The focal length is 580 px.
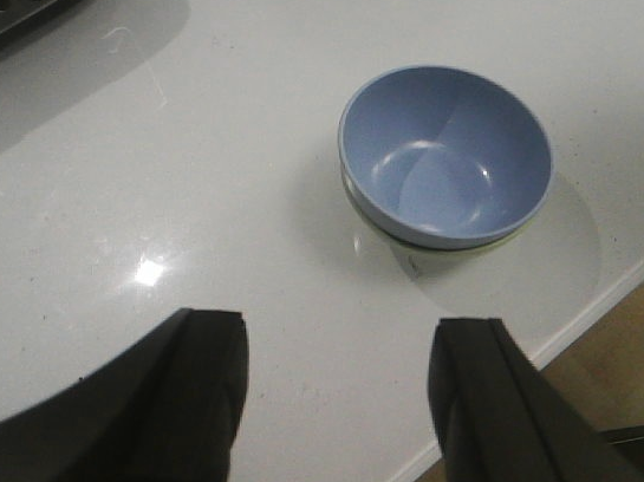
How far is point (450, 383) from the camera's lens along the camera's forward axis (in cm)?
9.8

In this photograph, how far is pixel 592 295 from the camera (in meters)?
0.377

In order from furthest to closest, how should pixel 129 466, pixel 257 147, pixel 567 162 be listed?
pixel 257 147 > pixel 567 162 > pixel 129 466

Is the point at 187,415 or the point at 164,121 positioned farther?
the point at 164,121

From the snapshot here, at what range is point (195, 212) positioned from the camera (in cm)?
44.0

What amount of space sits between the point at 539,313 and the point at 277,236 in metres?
0.188

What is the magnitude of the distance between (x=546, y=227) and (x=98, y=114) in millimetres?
368

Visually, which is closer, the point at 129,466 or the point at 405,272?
the point at 129,466

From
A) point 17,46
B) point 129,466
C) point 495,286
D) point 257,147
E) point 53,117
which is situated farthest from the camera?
point 17,46

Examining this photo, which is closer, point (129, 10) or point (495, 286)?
point (495, 286)

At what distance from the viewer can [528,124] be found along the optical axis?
36.8cm

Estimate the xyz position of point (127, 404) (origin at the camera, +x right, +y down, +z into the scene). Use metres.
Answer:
(-0.027, 0.022, 0.082)

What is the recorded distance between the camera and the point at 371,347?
0.382 meters

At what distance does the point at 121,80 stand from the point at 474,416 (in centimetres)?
48.9

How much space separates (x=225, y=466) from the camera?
0.097 meters

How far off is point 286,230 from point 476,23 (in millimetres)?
241

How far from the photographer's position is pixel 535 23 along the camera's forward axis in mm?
471

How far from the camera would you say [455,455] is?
93mm

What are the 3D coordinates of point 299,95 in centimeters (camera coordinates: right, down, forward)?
(-1.8, -12.0, 47.3)

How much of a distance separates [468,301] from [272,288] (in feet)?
0.441

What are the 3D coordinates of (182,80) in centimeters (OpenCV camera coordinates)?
(-11.8, -13.6, 49.5)

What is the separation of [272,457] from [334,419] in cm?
4.4

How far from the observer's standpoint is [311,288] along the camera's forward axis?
1.324 ft
